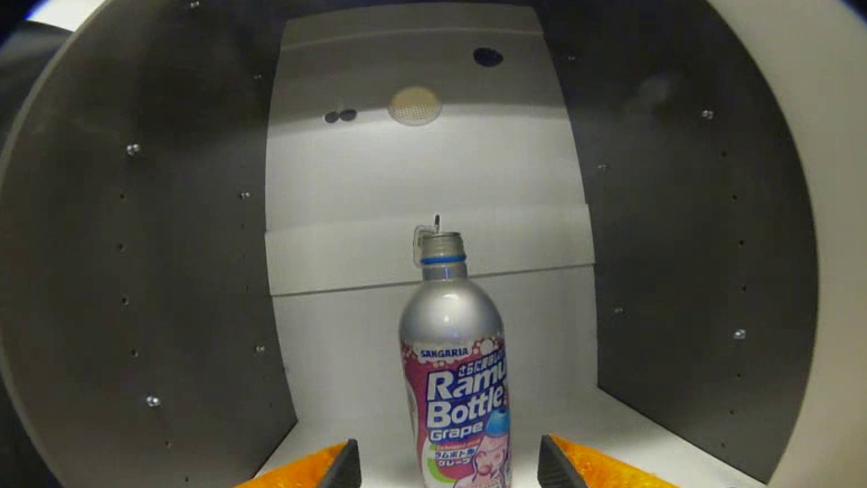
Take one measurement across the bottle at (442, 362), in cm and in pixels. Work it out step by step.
Real size ≈ 5.8 cm
Edge pixels: (402, 367), (505, 355)
Apparent size = √((505 − 402)² + (367 − 355)²) = 104 px
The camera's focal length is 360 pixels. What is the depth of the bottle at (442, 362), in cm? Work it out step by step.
Distance = focal length × real size / apparent size = 360 × 5.8 / 104 = 20.1 cm
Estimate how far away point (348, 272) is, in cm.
36.7
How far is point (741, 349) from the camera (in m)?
0.175
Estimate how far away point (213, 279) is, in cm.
23.8
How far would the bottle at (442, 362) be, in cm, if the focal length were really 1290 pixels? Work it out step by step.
Distance = focal length × real size / apparent size = 1290 × 5.8 / 104 = 71.9 cm
